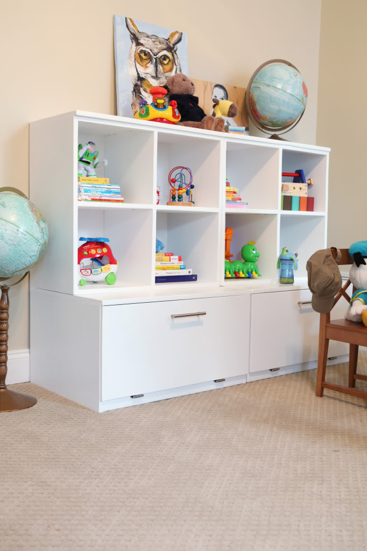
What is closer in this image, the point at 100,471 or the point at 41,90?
the point at 100,471

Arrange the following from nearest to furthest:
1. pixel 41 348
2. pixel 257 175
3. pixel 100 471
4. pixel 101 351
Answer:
pixel 100 471, pixel 101 351, pixel 41 348, pixel 257 175

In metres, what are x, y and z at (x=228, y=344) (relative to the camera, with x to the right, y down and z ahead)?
(0.20, 0.31, 2.55)

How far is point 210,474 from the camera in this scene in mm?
1679

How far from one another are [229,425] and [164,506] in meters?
0.66

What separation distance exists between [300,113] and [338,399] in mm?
1596

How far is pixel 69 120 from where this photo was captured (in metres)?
2.26

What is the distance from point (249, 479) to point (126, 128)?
1.49 metres

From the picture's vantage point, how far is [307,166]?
3.32 metres

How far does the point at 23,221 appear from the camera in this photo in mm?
2125

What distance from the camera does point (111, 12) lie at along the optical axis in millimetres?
2758

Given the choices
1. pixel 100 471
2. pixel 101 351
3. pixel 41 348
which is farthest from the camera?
pixel 41 348

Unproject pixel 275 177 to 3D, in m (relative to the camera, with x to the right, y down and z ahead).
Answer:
(0.48, -0.50, 2.97)

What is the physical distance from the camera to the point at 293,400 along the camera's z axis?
242cm

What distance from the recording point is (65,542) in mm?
1299

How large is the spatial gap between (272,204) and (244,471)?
1.62 metres

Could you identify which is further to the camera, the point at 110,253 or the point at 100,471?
the point at 110,253

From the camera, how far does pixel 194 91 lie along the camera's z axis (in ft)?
9.35

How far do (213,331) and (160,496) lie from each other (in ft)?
3.38

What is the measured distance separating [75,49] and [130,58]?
0.28 m

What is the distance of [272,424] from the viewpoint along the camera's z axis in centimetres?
211

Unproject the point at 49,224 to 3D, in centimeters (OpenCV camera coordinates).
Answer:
(-57, -21, 243)

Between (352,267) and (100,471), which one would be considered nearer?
(100,471)
